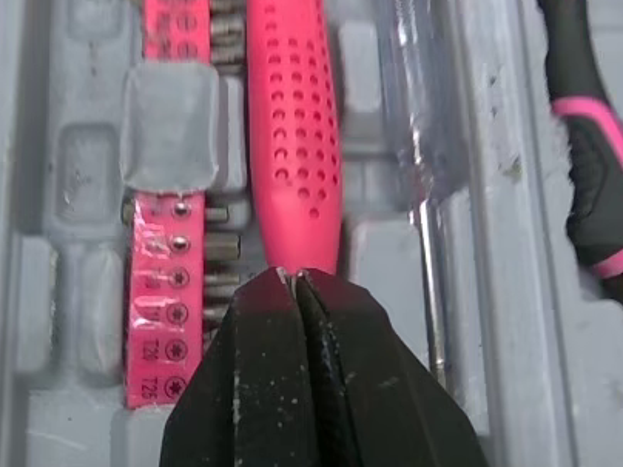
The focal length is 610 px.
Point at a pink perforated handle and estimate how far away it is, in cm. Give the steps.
Position in the image: (296, 174)
Edge pixels: (249, 79), (330, 75)
Apparent size = √((330 - 249)² + (79 - 75)²) = 81 px
Actual size ≈ 1.9 cm
Distance from the camera = focal length × actual size / apparent size = 610 × 1.9 / 81 = 14.3 cm
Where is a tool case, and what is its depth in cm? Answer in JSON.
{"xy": [56, 460], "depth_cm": 13.1}
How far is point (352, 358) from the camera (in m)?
0.07
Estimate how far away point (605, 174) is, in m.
0.14
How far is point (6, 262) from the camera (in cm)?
13.4
